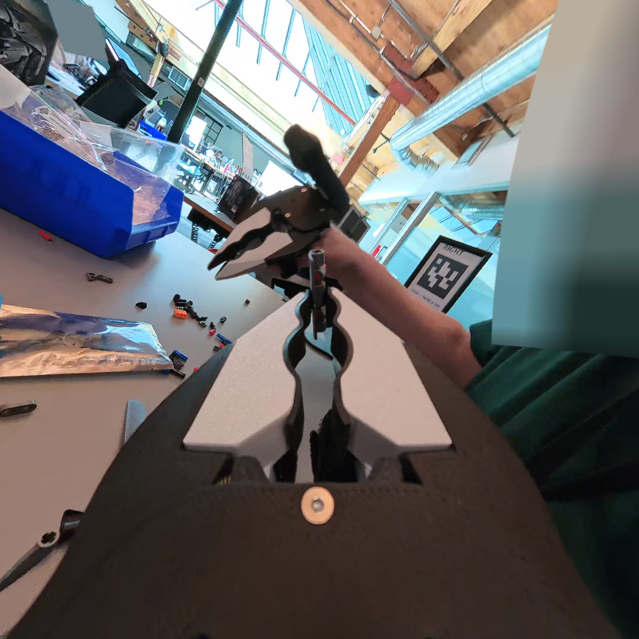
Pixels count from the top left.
Farther one, pixel (407, 141) or pixel (259, 2)? Answer: That would be pixel (259, 2).
Farther one, pixel (388, 7) or pixel (377, 293)? Answer: That would be pixel (388, 7).
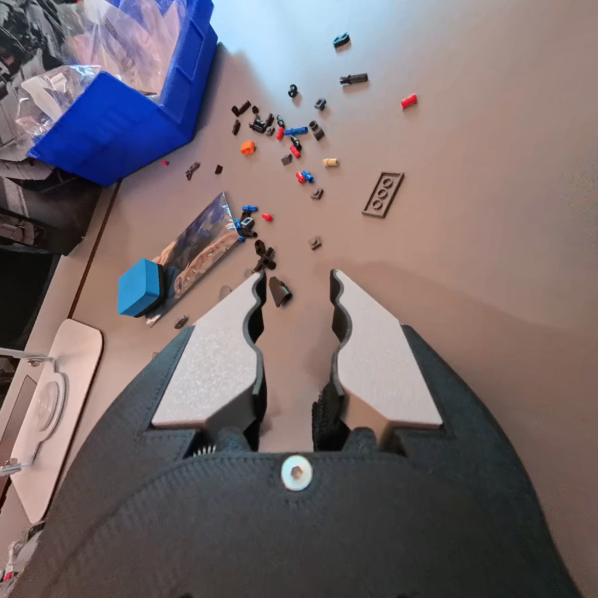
Farther one, pixel (544, 406) or pixel (354, 381)? Answer: That would be pixel (544, 406).
Farther one, pixel (246, 215) or pixel (504, 297)? Answer: That would be pixel (246, 215).
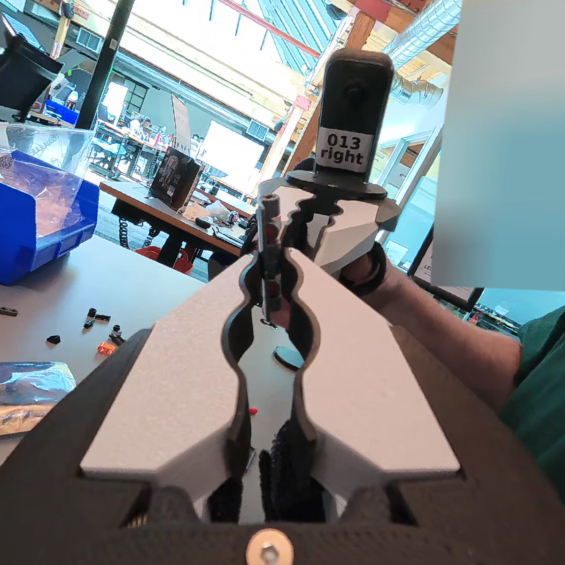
Farther one, pixel (95, 189) or pixel (225, 312)? Answer: That would be pixel (95, 189).
Farther one, pixel (413, 189) or pixel (324, 475)? Answer: That would be pixel (413, 189).
